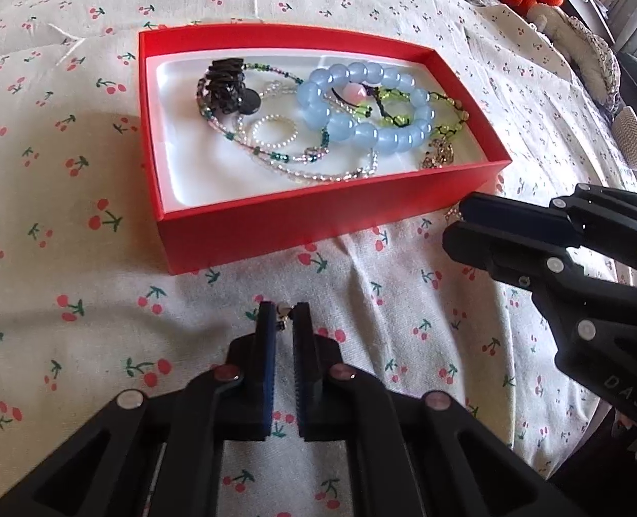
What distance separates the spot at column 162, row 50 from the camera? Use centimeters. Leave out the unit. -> 10.0
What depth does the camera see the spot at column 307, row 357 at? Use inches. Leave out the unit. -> 3.5
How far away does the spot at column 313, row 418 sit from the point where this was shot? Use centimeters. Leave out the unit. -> 7.1
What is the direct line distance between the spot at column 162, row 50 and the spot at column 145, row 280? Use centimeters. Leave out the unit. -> 10.0
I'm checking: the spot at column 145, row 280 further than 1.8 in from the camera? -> yes
